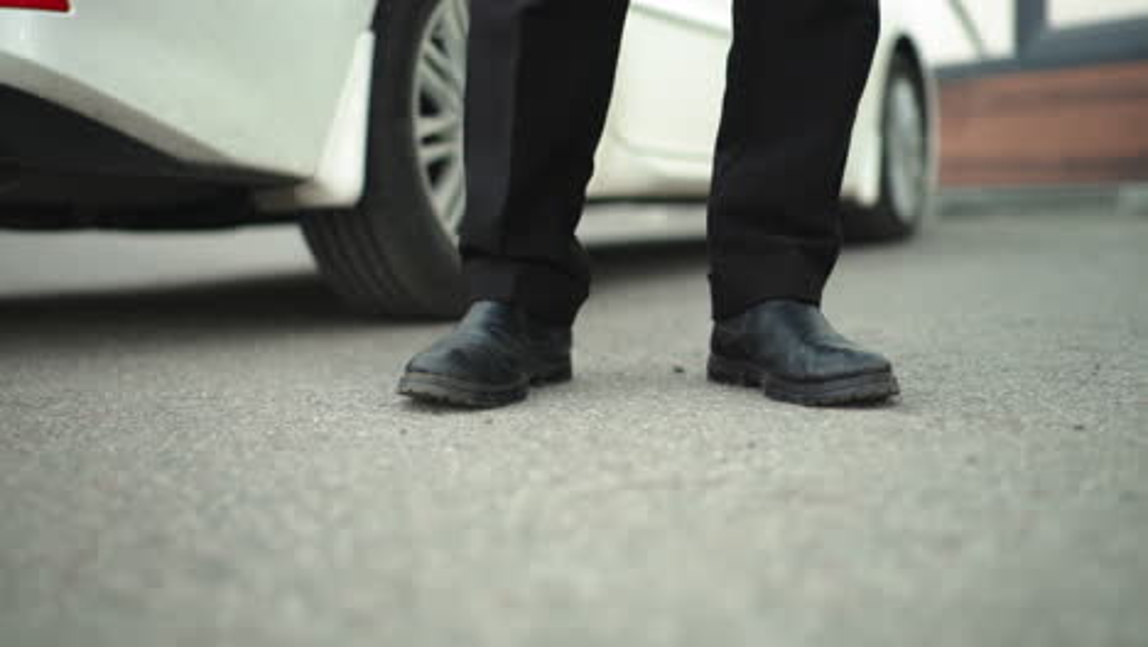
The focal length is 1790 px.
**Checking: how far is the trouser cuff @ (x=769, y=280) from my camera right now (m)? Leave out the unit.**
2.5

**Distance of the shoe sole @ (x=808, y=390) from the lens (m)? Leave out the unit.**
2.4

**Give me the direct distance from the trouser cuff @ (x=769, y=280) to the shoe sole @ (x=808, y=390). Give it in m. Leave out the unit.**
0.2

